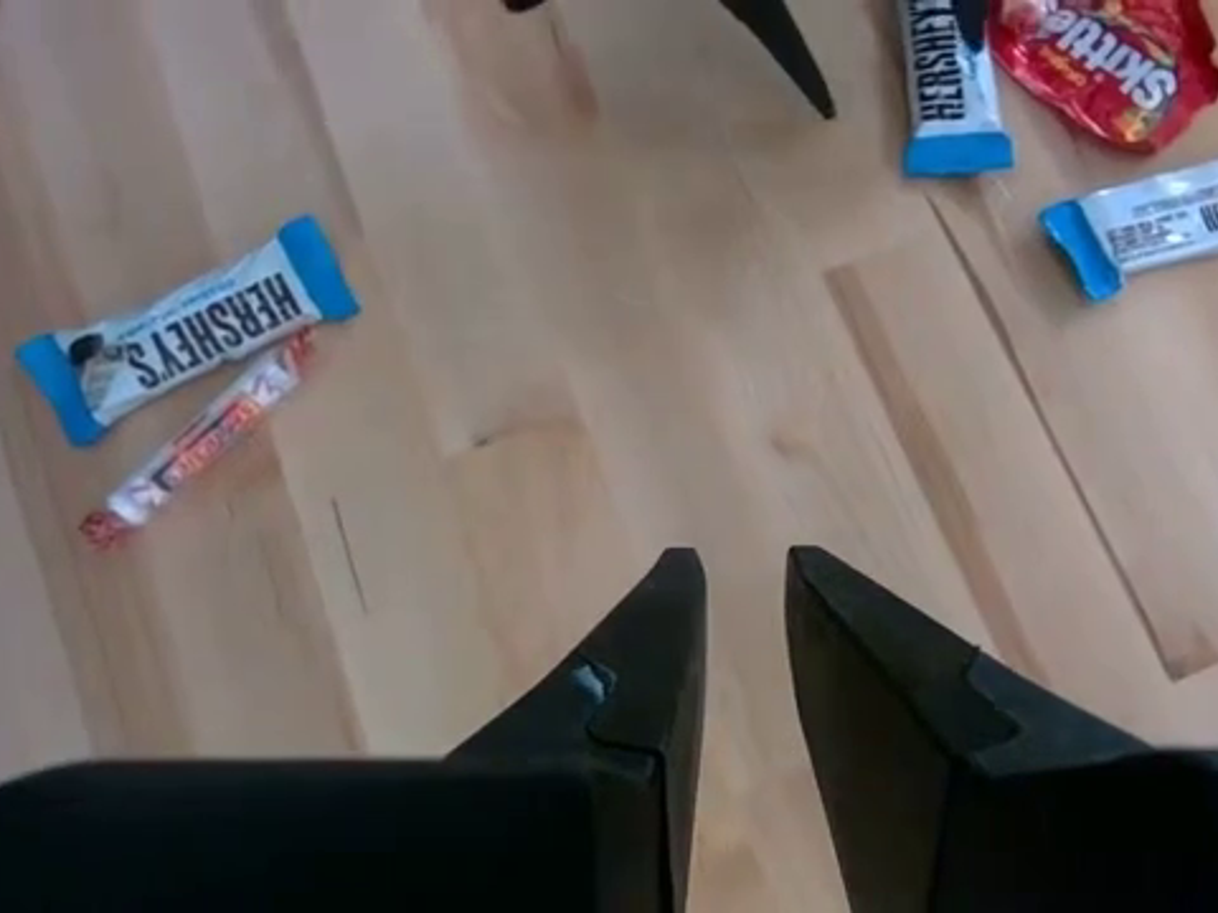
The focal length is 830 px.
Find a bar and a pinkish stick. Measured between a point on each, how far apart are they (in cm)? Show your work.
Bar: pixel (181, 330), depth ≈ 24.2 cm
Pinkish stick: pixel (199, 455), depth ≈ 24.0 cm
Difference across the image ≈ 3.7 cm
Depth difference = 24.2 - 24.0 = 0.2 cm
Distance = √(difference across the image² + depth difference²) = √(3.7² + 0.2²) = 3.7 cm
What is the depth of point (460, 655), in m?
0.238
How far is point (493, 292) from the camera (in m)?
0.261
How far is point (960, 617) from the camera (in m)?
0.242
